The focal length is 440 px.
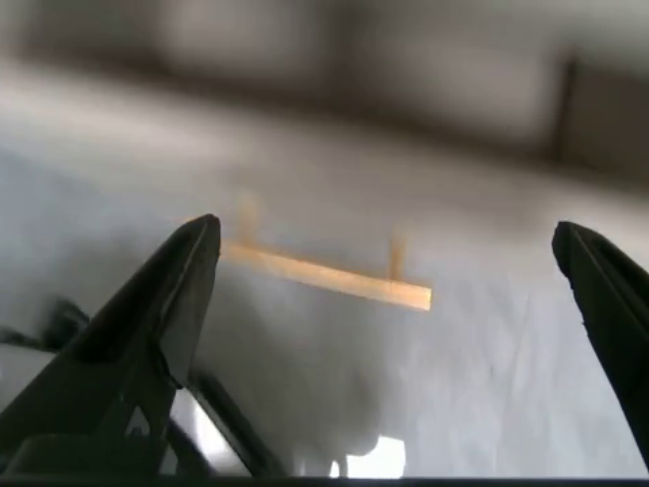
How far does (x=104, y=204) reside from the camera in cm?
74.1

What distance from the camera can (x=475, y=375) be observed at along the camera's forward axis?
0.685 m

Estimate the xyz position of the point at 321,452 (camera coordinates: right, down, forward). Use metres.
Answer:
(-0.004, 0.333, 0.710)

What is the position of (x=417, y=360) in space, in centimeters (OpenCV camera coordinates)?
(14.7, 18.4, 69.2)

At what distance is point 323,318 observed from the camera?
27.83 inches

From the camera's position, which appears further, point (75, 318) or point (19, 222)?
point (19, 222)

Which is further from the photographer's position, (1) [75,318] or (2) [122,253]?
(2) [122,253]

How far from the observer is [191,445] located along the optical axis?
46.7cm

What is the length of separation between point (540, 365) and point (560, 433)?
0.368 ft

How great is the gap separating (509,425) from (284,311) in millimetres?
399

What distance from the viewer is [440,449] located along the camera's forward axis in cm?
69.2

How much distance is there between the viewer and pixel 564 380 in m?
0.676

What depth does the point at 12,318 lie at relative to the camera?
75.4 cm

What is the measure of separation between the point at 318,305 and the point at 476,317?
0.252 meters

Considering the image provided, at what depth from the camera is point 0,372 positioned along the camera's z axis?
52.1 centimetres

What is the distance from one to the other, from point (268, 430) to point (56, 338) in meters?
0.347
